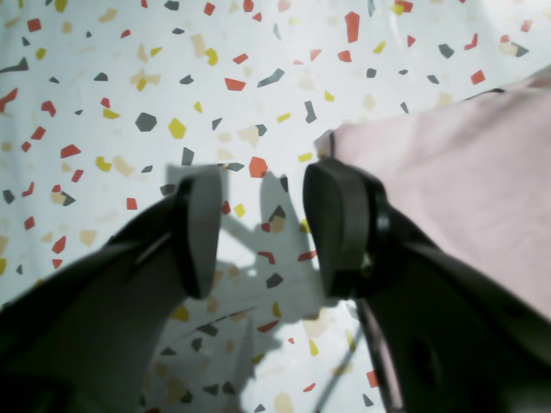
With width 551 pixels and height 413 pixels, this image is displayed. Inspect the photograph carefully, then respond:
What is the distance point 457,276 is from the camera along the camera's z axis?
6.3cm

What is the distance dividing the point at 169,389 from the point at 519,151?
0.249 meters

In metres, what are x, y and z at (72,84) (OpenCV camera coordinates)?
(-0.144, -0.087, 0.221)

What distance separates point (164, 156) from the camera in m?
0.208

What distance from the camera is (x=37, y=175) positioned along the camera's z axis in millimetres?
216

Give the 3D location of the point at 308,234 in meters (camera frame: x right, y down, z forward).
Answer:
(0.020, 0.017, 0.190)

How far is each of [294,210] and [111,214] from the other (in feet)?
0.402

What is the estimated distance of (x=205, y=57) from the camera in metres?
0.212

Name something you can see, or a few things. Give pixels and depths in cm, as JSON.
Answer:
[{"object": "T-shirt", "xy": [507, 189], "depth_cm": 17.4}]

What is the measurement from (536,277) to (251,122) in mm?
188

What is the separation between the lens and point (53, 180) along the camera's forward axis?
0.704ft

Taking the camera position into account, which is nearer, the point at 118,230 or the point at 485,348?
the point at 485,348

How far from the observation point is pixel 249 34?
210mm

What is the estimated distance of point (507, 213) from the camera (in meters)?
0.174

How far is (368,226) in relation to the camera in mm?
80

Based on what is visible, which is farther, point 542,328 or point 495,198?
point 495,198

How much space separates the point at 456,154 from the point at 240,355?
17.4cm
